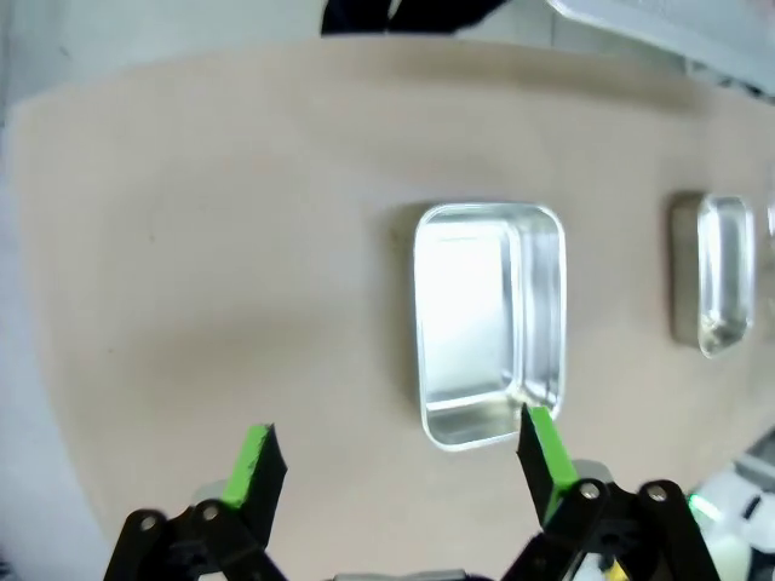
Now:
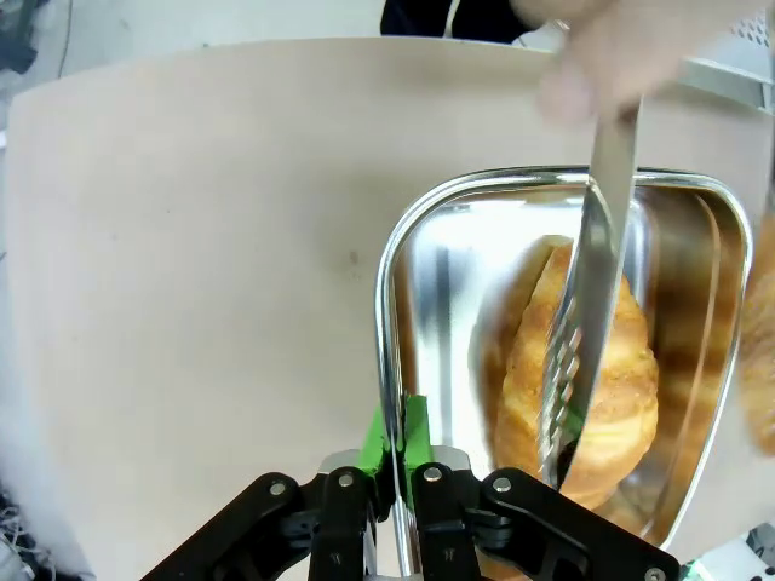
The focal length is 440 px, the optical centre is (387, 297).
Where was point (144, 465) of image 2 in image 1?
[199, 474]
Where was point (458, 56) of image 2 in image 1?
[462, 54]
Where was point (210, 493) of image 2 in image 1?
hidden
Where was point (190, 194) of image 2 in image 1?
[232, 189]
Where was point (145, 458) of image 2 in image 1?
[200, 466]
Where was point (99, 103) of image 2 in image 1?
[122, 104]
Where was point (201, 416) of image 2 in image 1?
[259, 410]
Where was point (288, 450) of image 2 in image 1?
[348, 429]
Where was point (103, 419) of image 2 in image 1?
[150, 433]
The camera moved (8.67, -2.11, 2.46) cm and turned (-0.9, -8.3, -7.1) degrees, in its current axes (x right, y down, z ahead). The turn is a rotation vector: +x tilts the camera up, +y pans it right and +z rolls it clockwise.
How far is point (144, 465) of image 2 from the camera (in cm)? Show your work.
Match in image 1: (199, 474)
Lens distortion: too large to triangulate
Depth by eye: about 32.8 cm
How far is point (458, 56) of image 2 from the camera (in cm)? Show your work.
Match in image 1: (462, 54)
Lens distortion: too large to triangulate
Depth by eye: about 30.5 cm
